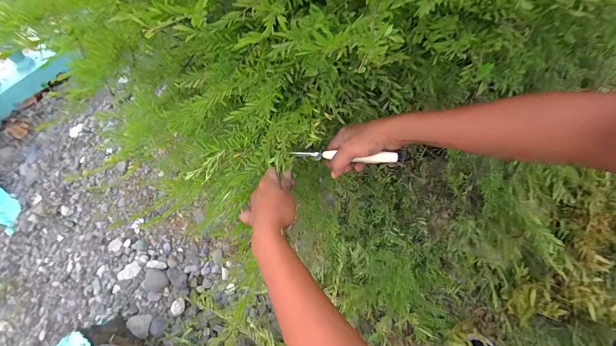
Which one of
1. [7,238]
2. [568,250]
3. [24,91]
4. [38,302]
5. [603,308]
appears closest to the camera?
[603,308]

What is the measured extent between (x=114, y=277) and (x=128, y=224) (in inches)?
6.84

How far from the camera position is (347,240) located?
1.056 m

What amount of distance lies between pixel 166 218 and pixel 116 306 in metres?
0.302

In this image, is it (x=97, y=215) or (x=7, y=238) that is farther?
(x=7, y=238)

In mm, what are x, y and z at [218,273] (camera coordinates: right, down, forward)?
(-286, 320, 1078)

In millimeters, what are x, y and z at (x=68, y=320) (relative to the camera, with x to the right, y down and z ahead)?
(-795, 488, 1119)

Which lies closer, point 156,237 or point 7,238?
point 156,237

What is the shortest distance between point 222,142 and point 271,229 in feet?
0.603

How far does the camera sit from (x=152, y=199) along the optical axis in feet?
3.720

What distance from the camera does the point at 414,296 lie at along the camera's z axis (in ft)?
3.292

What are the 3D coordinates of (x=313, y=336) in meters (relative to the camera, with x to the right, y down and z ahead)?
(0.005, 0.142, 0.293)

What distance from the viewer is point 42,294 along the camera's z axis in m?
1.170

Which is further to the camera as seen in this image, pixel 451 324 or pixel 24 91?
pixel 24 91

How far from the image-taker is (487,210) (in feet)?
3.513

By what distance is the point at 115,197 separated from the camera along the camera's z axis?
1162mm

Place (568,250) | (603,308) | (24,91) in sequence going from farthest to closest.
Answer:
(24,91), (568,250), (603,308)

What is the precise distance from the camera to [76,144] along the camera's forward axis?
127.9 cm

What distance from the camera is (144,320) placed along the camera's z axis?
1.018m

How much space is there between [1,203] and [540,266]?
1912 millimetres

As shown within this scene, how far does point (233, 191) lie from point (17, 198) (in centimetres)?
129.2

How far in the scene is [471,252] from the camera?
1.096 m

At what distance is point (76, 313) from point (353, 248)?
93.6 centimetres
